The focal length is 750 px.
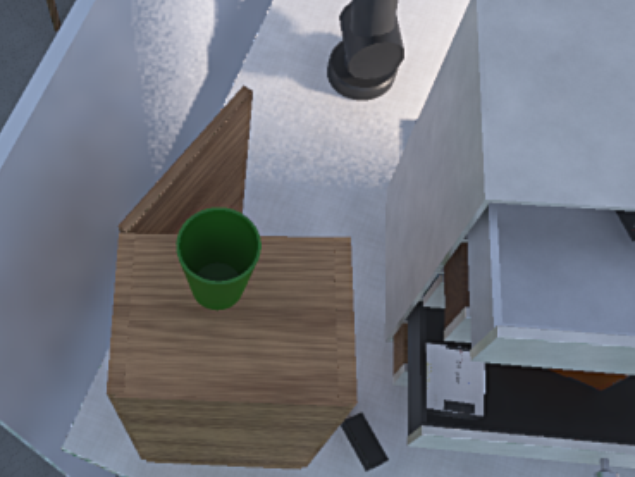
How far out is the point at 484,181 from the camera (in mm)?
818

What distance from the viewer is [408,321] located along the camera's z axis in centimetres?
112.3

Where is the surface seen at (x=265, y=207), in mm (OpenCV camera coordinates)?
(-91, -52, 1291)

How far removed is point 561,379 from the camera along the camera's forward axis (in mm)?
1119

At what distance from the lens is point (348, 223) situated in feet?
4.256

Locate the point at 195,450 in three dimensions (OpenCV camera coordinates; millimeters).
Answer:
(-162, 283, 977)

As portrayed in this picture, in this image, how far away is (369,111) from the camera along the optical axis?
139.9 centimetres

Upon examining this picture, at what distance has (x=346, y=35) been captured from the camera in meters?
1.326

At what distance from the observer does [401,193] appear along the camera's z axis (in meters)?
1.204

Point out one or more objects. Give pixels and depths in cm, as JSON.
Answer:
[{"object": "cup", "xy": [217, 255], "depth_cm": 77.4}, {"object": "block", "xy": [363, 441], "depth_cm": 110.1}, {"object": "box", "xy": [453, 383], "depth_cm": 106.5}]

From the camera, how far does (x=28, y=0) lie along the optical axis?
2.593 meters
